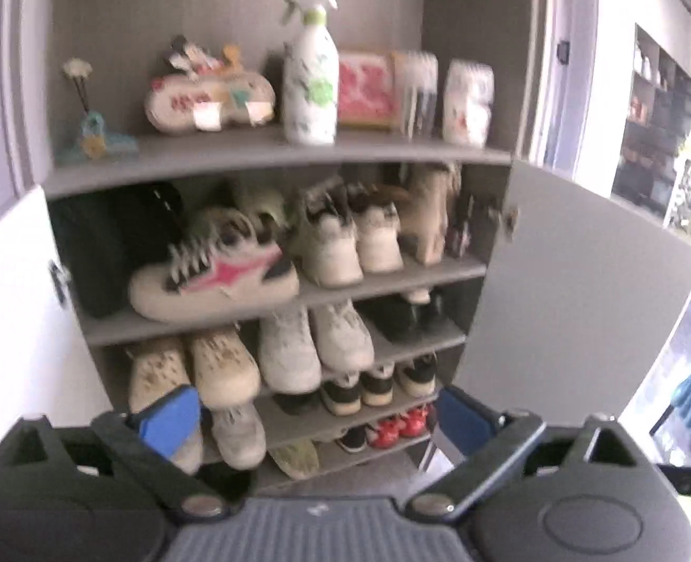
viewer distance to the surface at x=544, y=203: 618 millimeters.
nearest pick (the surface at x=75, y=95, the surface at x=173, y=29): The surface at x=75, y=95.
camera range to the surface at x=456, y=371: 917 millimeters.
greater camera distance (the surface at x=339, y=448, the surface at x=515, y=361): The surface at x=339, y=448.
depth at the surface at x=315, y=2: 430 millimeters.
